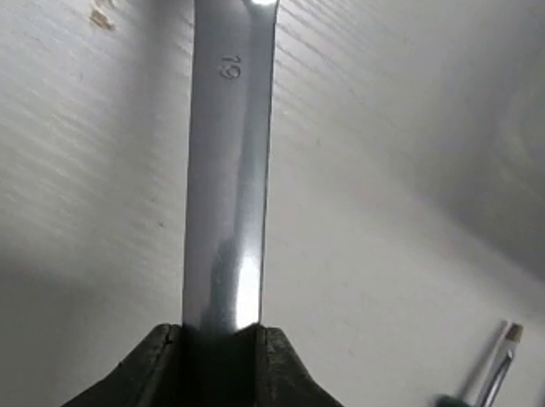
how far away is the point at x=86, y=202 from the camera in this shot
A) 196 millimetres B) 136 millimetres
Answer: A)
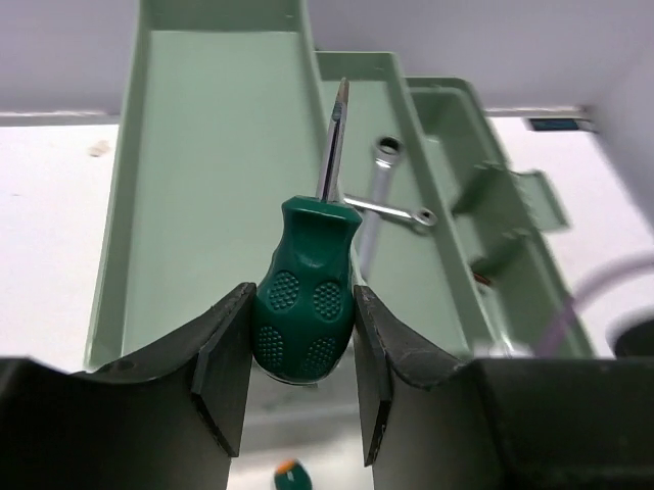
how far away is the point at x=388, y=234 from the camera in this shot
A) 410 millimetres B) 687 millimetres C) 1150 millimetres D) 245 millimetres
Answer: A)
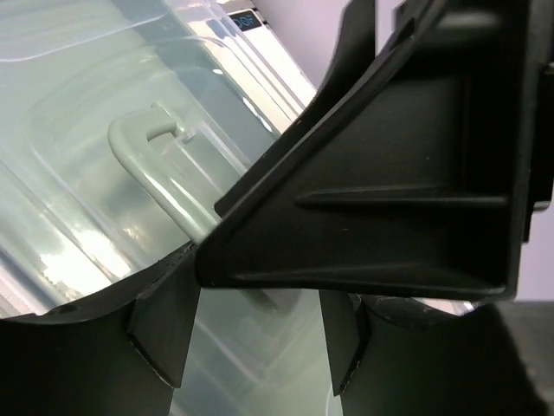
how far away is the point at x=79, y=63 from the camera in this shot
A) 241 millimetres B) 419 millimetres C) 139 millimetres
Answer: A)
